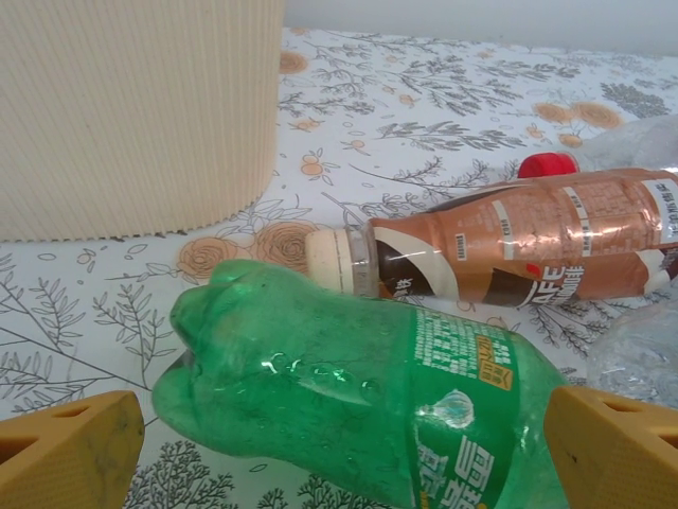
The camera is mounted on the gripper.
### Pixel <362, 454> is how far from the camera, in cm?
~10.8 cm

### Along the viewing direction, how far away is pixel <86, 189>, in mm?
~178 mm

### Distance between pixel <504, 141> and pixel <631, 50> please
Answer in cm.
~33.1 cm

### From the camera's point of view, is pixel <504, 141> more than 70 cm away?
nope

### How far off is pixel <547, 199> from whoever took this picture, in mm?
~170 mm

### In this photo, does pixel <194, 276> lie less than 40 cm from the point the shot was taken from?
yep

